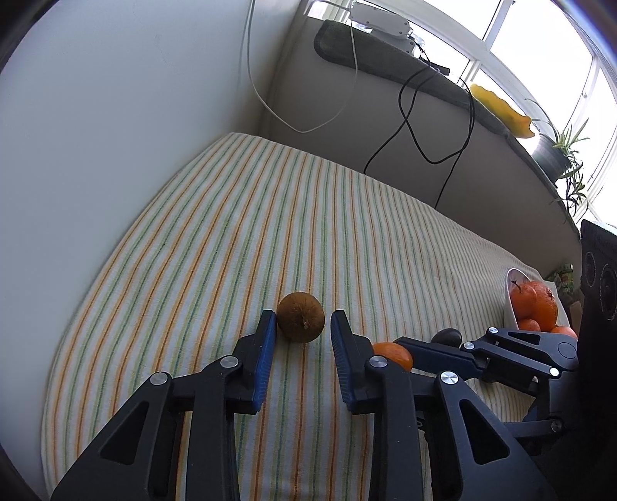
* **farther of the surface at (x=371, y=147) and the surface at (x=370, y=388):** The surface at (x=371, y=147).
* **viewer distance to the surface at (x=393, y=210):** 24 centimeters.
* **striped cloth pixel:** (x=270, y=231)
